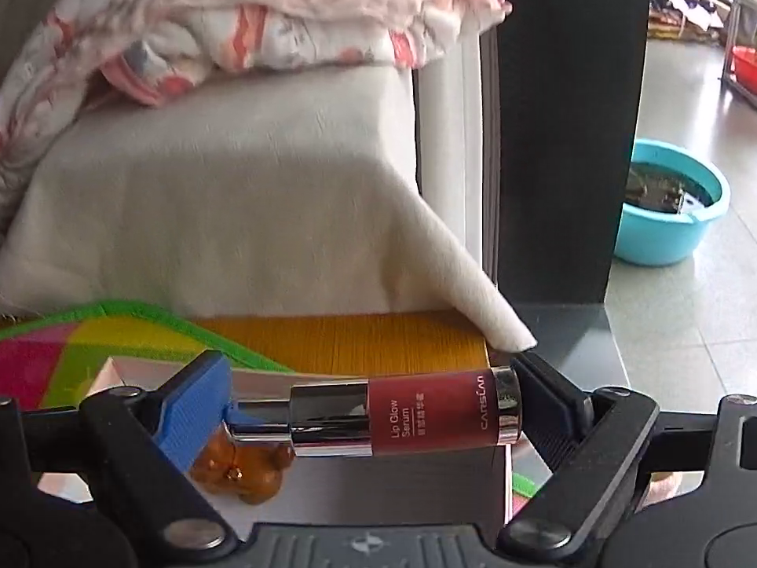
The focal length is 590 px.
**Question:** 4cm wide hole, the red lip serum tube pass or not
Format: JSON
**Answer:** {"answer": true}

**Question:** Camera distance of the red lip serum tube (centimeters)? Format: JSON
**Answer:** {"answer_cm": 11.5}

